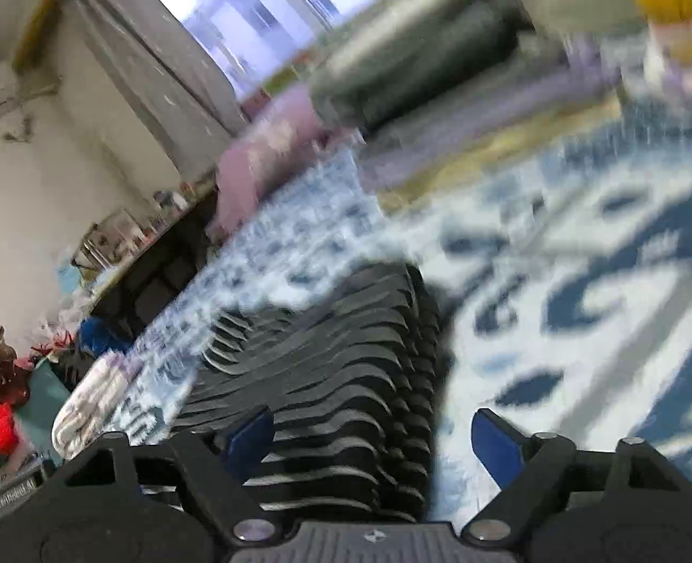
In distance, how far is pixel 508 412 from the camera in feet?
0.478

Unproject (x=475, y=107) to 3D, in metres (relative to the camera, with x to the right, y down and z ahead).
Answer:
(0.119, -0.167, 0.341)

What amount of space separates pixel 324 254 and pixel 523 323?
27.8cm

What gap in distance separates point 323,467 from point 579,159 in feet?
1.049

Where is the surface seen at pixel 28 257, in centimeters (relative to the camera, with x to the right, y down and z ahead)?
(-146.5, -15.1, 142.4)

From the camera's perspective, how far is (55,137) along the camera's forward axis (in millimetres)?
1662

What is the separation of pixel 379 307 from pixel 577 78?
28.3 cm

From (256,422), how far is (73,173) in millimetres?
2244

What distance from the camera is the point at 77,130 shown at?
179.3 cm

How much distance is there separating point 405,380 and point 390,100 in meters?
0.323

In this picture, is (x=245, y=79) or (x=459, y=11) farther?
(x=245, y=79)

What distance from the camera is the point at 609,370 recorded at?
0.427 feet

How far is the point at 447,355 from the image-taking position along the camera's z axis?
197 millimetres

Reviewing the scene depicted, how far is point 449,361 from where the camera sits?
19.1 cm

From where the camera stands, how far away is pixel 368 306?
0.619 ft

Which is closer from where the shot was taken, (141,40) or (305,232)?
(305,232)

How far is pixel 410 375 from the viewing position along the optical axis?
0.155 meters

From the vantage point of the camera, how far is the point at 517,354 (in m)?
0.169

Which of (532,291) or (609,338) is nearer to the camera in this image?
(609,338)

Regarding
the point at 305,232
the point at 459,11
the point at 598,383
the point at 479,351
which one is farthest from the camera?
the point at 305,232

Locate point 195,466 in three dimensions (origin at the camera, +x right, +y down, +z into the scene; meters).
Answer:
(-0.032, 0.038, 0.074)

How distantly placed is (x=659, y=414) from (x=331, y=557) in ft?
0.401

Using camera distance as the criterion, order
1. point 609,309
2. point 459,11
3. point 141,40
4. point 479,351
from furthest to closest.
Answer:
point 141,40, point 459,11, point 479,351, point 609,309
